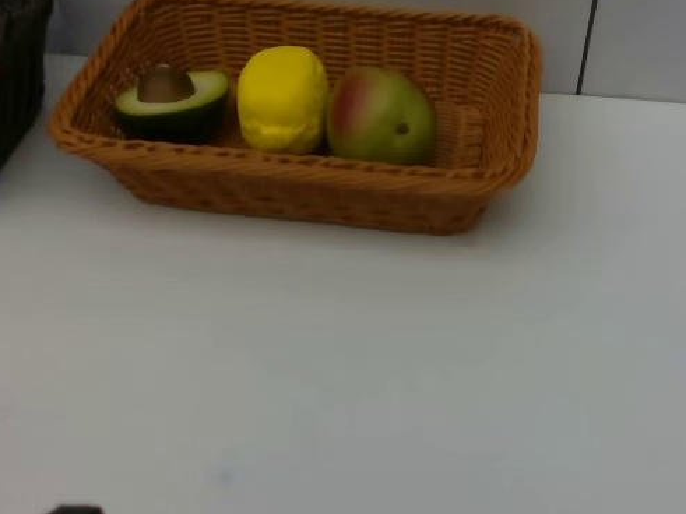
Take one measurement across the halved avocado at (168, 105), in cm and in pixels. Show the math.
Actual size ≈ 7.0 cm
Edge pixels: (115, 103), (225, 109)
Size in the image = sqrt((225 - 115)^2 + (109 - 103)^2) = 110 px
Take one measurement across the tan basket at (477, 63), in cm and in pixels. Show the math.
Actual size ≈ 29.5 cm
Edge pixels: (69, 89), (537, 131)
Size in the image = sqrt((537 - 69)^2 + (131 - 89)^2) = 470 px
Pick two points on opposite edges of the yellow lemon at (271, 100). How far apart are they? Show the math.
Actual size ≈ 5.6 cm
Edge pixels: (238, 100), (326, 100)
Size in the image = 326 - 238 = 88 px
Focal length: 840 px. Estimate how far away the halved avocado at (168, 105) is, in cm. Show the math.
Depth = focal length * actual size / size in the image = 840 * 7.0 / 110 = 53.5 cm
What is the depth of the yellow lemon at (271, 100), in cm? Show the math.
Depth = focal length * actual size / size in the image = 840 * 5.6 / 88 = 53.5 cm
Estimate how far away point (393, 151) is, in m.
0.519
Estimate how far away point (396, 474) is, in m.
0.436
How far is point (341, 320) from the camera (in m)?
0.507
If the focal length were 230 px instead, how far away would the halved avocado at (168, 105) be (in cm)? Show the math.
Depth = focal length * actual size / size in the image = 230 * 7.0 / 110 = 14.6 cm
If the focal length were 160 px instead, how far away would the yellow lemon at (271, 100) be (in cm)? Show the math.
Depth = focal length * actual size / size in the image = 160 * 5.6 / 88 = 10.2 cm
